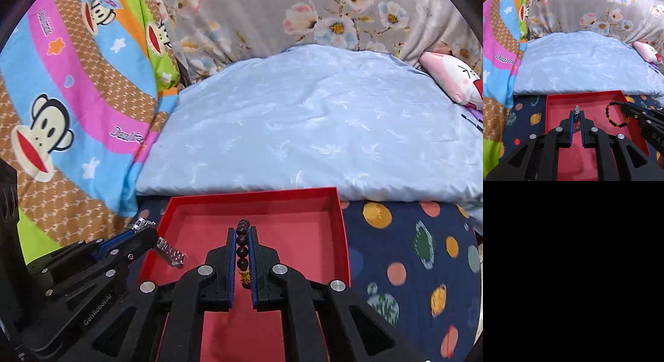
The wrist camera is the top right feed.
Of the light blue pillow at x=583, y=64 and the red open box at x=638, y=132, the more remote from the camera is the light blue pillow.
Of the surface at x=531, y=117 and the surface at x=547, y=75, the more remote from the camera is the surface at x=547, y=75.
Of the surface at x=530, y=94 and the surface at x=627, y=110, the more remote from the camera is the surface at x=530, y=94.
Of the surface at x=545, y=47 and the surface at x=633, y=89, the more remote from the camera is the surface at x=545, y=47.
Measured from the camera, the surface at x=545, y=107 is 0.257 metres away.
The red open box at x=638, y=132 and the light blue pillow at x=583, y=64 sit about 0.345 metres from each other.
Between the surface at x=547, y=75 and the surface at x=530, y=94, the distance is 0.093 metres.
